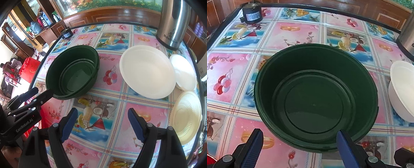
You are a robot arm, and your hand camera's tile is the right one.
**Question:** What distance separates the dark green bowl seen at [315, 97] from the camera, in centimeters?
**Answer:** ~24 cm

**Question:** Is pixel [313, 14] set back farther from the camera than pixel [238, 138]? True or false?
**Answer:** True

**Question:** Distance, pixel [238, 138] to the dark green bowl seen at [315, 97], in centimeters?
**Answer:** ~14 cm

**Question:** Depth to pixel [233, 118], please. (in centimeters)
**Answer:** ~20 cm

